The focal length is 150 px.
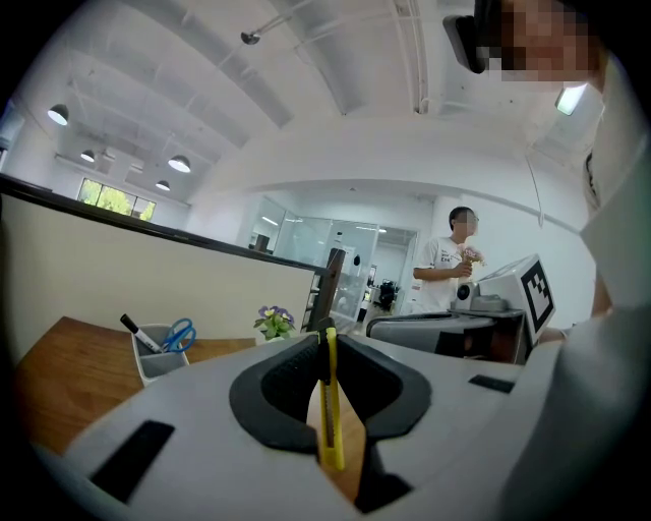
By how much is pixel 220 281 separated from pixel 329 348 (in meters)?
0.565

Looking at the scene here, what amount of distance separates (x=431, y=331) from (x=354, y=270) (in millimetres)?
3577

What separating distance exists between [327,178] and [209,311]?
1.943 m

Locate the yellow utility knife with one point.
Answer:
(331, 407)

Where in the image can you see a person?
(453, 253)

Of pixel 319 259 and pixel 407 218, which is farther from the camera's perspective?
pixel 319 259

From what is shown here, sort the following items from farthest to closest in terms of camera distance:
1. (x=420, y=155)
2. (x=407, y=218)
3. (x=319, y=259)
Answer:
(x=319, y=259)
(x=407, y=218)
(x=420, y=155)

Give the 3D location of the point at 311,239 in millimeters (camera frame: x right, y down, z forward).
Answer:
(-373, -513, 4088)

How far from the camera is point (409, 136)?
4.841 ft

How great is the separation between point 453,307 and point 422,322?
3.42 inches

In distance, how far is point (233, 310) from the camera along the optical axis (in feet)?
1.840

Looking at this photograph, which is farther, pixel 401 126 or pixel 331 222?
pixel 331 222

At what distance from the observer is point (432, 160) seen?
1322 millimetres

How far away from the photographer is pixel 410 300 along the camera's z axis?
221.9cm

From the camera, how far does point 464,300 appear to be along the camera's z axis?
5.32 inches

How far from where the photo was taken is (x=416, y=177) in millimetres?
1387

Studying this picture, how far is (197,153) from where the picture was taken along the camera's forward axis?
109.51 inches

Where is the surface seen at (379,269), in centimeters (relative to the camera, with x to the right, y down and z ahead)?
(147.7, 28.7, 403.0)

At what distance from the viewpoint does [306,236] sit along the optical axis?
163.79 inches
